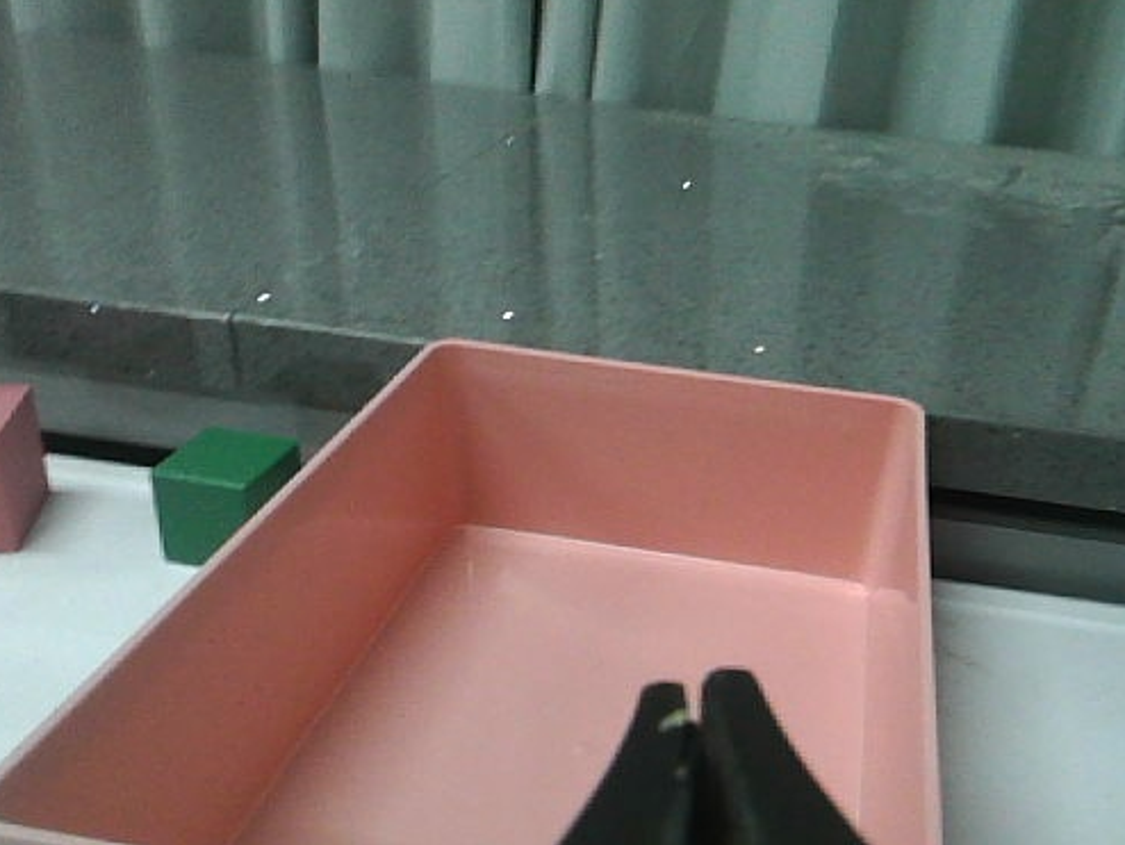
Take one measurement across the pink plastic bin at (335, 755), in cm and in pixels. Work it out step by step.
True size ≈ 25.2 cm
Opposite edges: (72, 700), (930, 660)
Apparent size = √((930 − 72)² + (700 − 660)²) = 859 px
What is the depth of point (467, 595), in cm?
53.0
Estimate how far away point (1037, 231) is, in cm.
82.9
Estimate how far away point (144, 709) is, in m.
0.339
